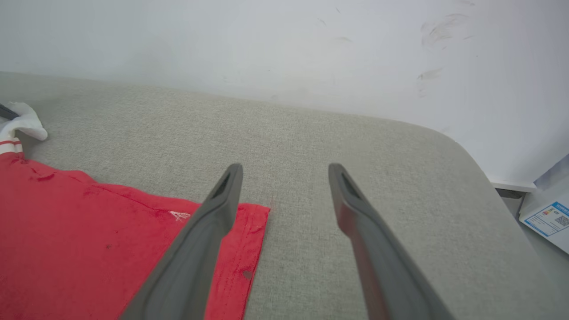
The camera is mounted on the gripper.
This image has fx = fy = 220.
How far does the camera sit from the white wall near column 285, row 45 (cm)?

The white wall near column 285, row 45 sits about 47.0 centimeters away.

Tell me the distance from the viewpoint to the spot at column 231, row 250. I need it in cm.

Close to 17.6 centimeters.

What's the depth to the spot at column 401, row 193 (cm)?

Somewhere near 24.5 centimeters.

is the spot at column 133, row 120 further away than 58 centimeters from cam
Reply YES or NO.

NO

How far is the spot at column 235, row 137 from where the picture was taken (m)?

Around 0.285 meters.

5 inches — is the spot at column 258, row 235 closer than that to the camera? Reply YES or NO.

NO

